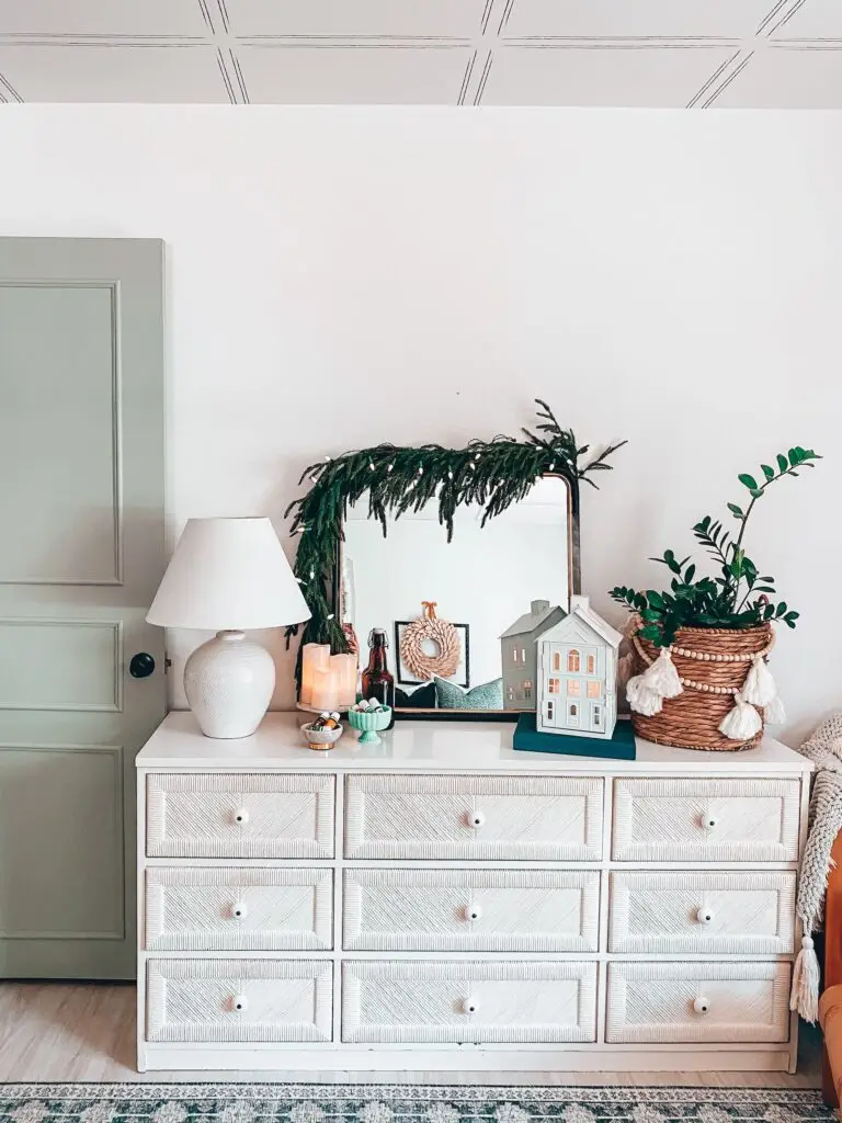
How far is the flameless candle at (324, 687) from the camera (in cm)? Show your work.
Edge pixels: (321, 669), (327, 711)
Physical size ≈ 10.4 cm
Apparent size = √((327 - 321)² + (711 - 669)²) = 42 px
Focal length ≈ 900 px
Distance = focal length · physical size / apparent size = 900 · 10.4 / 42 = 222.9 cm
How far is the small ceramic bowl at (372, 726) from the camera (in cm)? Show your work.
Edge pixels: (348, 721), (391, 721)
Physical size ≈ 10.4 cm
Apparent size = 391 - 348 = 43 px
Distance = focal length · physical size / apparent size = 900 · 10.4 / 43 = 217.7 cm
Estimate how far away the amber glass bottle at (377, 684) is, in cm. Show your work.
Edge pixels: (376, 628), (389, 728)
Physical size ≈ 26.2 cm
Apparent size = √((389 - 376)² + (728 - 628)²) = 101 px
Distance = focal length · physical size / apparent size = 900 · 26.2 / 101 = 233.5 cm
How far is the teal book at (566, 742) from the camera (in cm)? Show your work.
Edge pixels: (513, 733), (635, 742)
Physical size ≈ 28.8 cm
Apparent size = √((635 - 513)² + (742 - 733)²) = 122 px
Distance = focal length · physical size / apparent size = 900 · 28.8 / 122 = 212.5 cm
